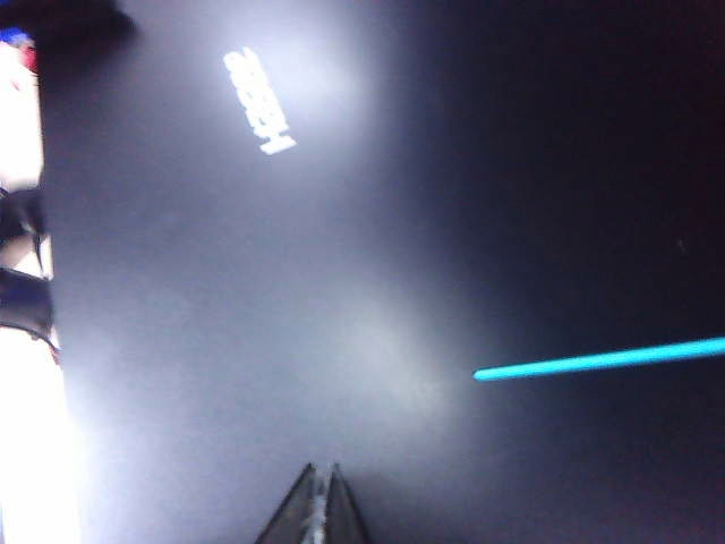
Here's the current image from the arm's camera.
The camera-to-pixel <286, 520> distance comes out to 3 in.
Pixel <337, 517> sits 3 in from the camera.
